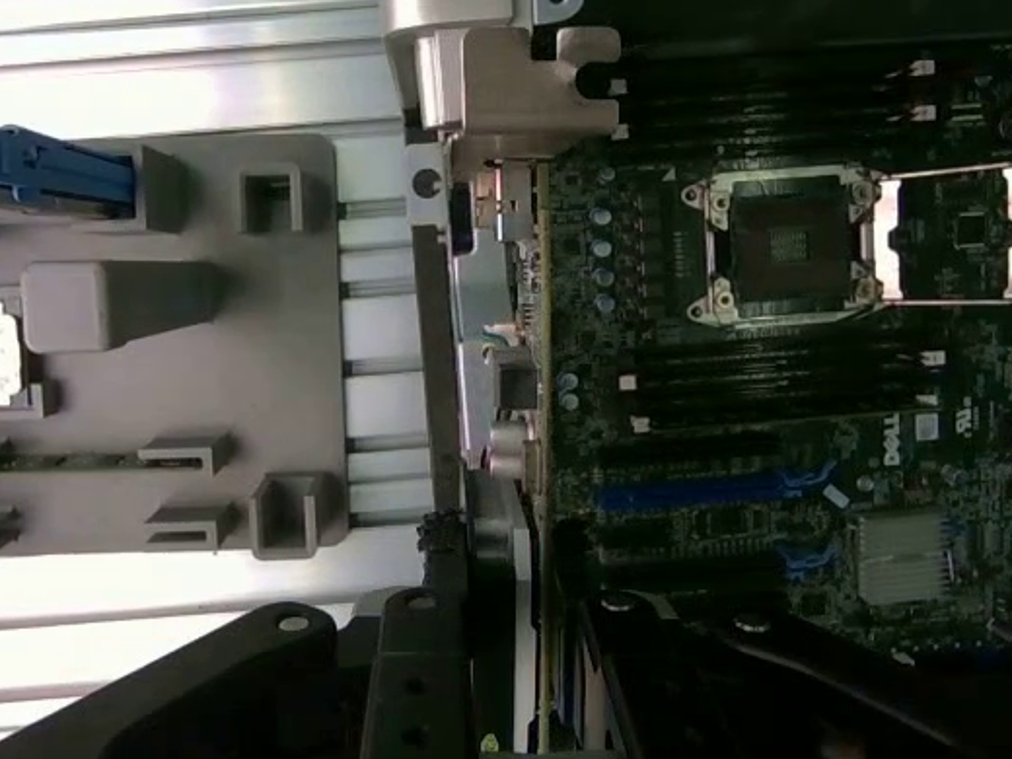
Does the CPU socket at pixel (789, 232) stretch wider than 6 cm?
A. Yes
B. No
A
